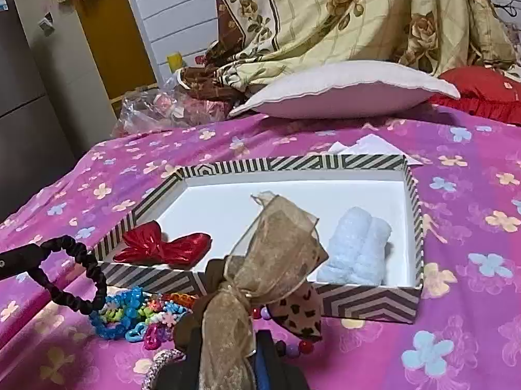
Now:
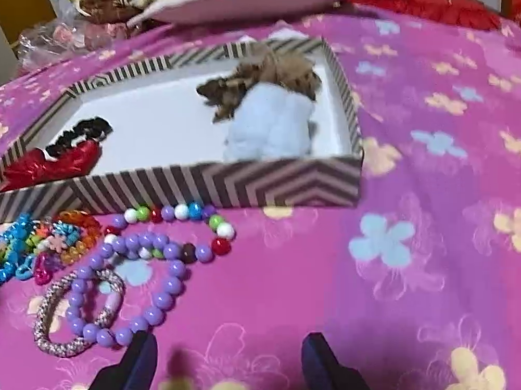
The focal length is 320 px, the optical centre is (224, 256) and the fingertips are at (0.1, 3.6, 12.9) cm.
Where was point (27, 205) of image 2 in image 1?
[142, 279]
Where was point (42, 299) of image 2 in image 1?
[151, 362]
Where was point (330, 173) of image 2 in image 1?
[396, 299]
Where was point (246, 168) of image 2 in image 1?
[334, 289]
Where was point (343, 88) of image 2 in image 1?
[416, 215]
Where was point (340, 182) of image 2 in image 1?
[403, 305]
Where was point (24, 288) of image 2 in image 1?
[132, 349]
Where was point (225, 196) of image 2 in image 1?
[314, 306]
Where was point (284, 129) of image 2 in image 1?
[367, 258]
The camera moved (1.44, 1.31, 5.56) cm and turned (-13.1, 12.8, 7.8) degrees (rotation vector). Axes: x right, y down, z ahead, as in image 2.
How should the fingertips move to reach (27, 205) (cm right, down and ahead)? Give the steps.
Match in image 1: (142, 279)
Lens distortion: too large to triangulate
Depth: about 22.5 cm
Right of the camera: about -16.2 cm
Down from the camera: about -4.2 cm
Offset = (right, down, depth) - fingertips = (-16.2, -4.2, 22.5) - (0.1, 3.6, 12.9) = (-16.3, -7.8, 9.6) cm
Between the fingers? no
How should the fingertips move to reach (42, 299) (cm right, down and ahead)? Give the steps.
Match in image 1: (151, 362)
Lens distortion: too large to triangulate
Depth: about 17.6 cm
Right of the camera: about -11.5 cm
Down from the camera: about 2.7 cm
Offset = (right, down, depth) - fingertips = (-11.5, 2.7, 17.6) - (0.1, 3.6, 12.9) = (-11.6, -0.9, 4.7) cm
Between the fingers? no
